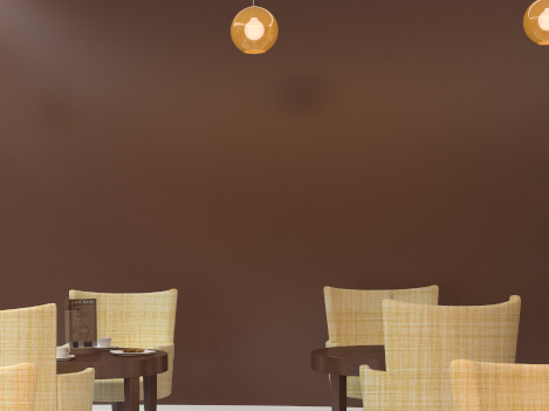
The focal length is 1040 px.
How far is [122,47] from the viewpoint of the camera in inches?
315

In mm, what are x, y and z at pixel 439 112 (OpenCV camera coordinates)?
(1185, -671, 7705)

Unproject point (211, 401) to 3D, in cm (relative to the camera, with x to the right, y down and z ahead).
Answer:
(-48, 148, 786)

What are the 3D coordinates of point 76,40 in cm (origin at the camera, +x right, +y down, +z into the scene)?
(-155, -129, 802)

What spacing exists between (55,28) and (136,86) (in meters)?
0.79

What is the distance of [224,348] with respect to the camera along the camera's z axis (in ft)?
25.8

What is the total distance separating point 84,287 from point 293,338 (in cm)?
164

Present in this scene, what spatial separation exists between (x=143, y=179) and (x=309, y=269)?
1.44 m

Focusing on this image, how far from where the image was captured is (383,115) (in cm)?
780

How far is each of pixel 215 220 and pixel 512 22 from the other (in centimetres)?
257

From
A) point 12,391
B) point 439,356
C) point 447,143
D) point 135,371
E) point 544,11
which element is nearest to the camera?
point 12,391

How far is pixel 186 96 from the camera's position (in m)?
7.97

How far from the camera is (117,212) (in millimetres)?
7947

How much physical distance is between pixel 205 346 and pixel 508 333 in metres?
3.39

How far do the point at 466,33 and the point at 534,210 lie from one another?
1.36 m

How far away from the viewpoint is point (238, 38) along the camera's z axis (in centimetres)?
644

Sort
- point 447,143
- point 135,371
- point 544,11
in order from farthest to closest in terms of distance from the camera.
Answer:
point 447,143, point 544,11, point 135,371

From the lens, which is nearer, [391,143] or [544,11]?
[544,11]

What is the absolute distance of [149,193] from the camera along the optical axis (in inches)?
313

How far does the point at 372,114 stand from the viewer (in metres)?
7.81

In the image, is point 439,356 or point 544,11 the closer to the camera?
point 439,356

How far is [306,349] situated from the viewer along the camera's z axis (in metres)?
7.81
